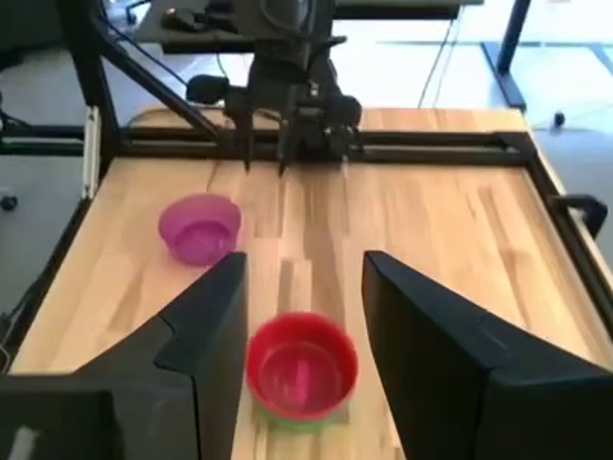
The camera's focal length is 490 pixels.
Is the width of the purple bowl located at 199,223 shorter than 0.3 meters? yes
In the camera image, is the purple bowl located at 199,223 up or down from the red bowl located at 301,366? up
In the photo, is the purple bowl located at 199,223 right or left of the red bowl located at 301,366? left
